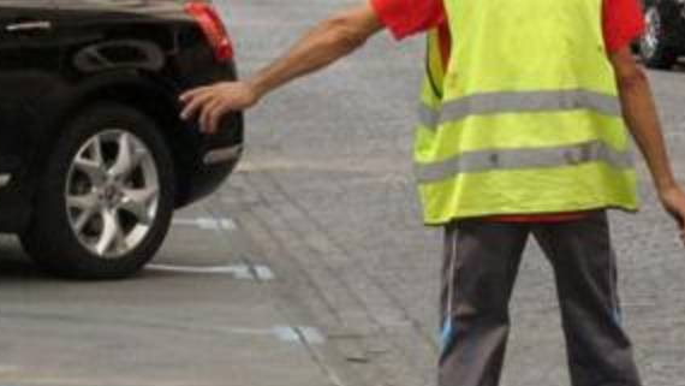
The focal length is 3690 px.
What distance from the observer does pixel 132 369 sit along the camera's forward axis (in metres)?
11.8

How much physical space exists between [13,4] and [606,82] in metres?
5.83

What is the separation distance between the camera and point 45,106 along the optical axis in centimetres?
1405

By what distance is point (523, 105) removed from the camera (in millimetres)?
8490

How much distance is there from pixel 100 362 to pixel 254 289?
8.00 ft

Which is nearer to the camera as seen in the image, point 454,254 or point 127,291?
point 454,254

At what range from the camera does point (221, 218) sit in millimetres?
17496

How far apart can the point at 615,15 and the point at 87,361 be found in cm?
387

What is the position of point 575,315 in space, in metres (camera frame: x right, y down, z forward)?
(0.54, 0.29, 8.61)

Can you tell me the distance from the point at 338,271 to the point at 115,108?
134 cm

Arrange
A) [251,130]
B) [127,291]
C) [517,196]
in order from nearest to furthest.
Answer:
[517,196] → [127,291] → [251,130]

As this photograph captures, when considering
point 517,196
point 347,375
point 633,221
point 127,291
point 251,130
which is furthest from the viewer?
point 251,130

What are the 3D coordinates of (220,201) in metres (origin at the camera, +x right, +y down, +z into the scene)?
(-0.61, 0.04, 18.42)

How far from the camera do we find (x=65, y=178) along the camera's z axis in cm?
1409

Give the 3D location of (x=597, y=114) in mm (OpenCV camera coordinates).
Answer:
(591, -181, 8539)

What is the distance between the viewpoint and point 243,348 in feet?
40.9

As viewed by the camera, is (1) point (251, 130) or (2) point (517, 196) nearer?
(2) point (517, 196)

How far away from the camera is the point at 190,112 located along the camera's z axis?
8.63 meters

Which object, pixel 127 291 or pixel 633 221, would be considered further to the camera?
pixel 633 221

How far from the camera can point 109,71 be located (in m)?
14.3

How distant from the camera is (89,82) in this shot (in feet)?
46.5

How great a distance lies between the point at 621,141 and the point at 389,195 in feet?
32.4

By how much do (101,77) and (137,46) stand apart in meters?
0.25
